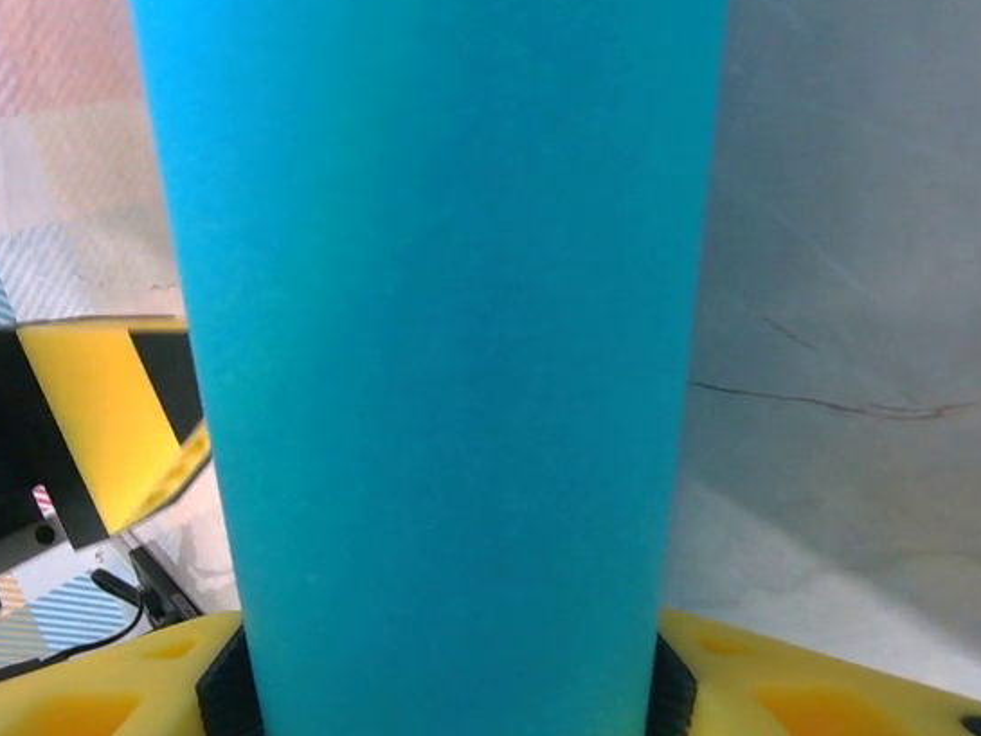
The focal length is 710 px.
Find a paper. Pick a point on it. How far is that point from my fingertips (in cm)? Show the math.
Where the fingertips would meet: pixel (443, 645), depth ≈ 9.3 cm
Paper: pixel (441, 305), depth ≈ 5.3 cm
Forward = object depth - fingertip depth = 5.3 - 9.3 = -4.0 cm
Right of the fingertips ≈ -0.1 cm
Down from the fingertips ≈ -4.1 cm
Straight-line distance = sqrt(forward^2 + right^2 + down^2) = sqrt((-4.0)^2 + (-0.1)^2 + (-4.1)^2) = 5.7 cm
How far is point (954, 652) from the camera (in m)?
0.089
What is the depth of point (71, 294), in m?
0.378
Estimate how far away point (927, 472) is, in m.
0.083
